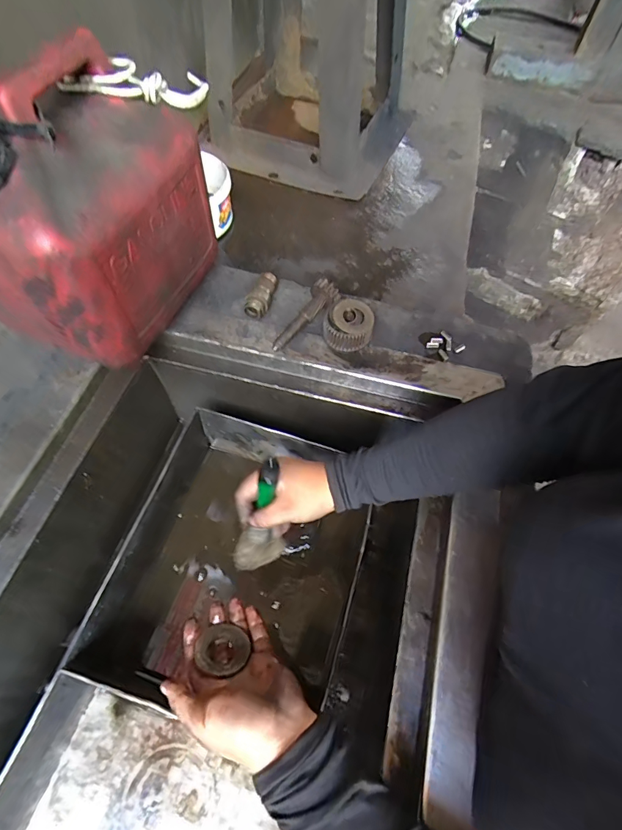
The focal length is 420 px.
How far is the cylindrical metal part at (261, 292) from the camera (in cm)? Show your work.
Opposite edges: (272, 273), (250, 317)
Real span: about 6.6 cm
Span in pixels = sqrt((272 - 250)^2 + (317 - 273)^2) = 49 px
Depth = focal length * real span / span in pixels = 420 * 6.6 / 49 = 56.6 cm
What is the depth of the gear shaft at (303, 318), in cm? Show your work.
Opposite edges: (333, 282), (272, 349)
Real span: about 11.6 cm
Span in pixels = sqrt((333 - 272)^2 + (349 - 282)^2) = 91 px
Depth = focal length * real span / span in pixels = 420 * 11.6 / 91 = 53.5 cm
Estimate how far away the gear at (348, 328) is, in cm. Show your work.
Opposite edges: (347, 296), (347, 353)
Real span: about 7.3 cm
Span in pixels = 353 - 296 = 57 px
Depth = focal length * real span / span in pixels = 420 * 7.3 / 57 = 53.8 cm
